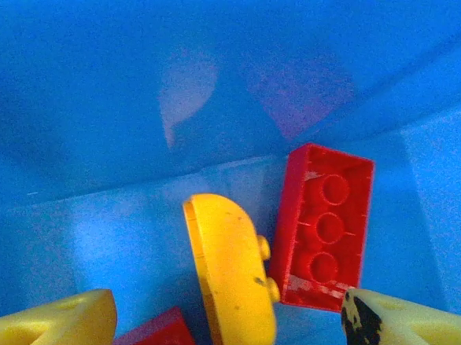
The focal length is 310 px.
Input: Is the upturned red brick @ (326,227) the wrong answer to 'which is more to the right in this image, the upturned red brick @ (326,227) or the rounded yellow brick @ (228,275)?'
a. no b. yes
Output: a
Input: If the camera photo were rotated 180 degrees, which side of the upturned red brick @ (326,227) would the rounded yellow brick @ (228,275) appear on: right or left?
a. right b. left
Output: a
